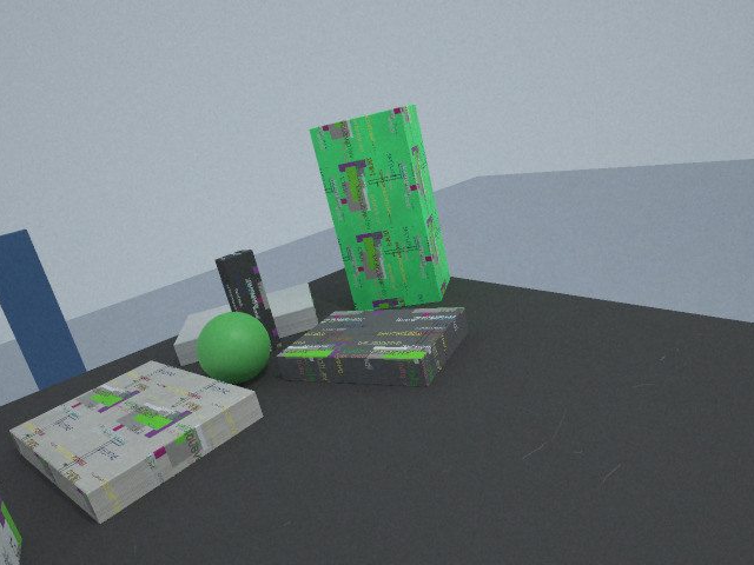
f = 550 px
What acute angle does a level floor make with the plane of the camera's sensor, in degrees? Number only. 74
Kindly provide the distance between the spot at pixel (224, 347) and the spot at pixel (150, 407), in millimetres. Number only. 76
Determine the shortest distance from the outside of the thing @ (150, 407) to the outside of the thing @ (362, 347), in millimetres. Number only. 50
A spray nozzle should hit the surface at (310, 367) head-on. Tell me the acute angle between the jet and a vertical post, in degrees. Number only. 90
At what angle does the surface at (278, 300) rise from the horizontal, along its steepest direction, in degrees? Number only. 0
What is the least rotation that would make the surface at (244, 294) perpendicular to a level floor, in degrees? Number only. 0
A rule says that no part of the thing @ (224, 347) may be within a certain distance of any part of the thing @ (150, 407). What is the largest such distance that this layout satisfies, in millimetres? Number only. 6
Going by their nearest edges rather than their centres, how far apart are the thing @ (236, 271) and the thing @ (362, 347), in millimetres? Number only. 55
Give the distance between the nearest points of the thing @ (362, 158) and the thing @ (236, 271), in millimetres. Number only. 96
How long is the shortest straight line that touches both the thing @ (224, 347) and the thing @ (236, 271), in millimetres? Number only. 9
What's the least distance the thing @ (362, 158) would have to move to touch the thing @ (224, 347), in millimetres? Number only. 126
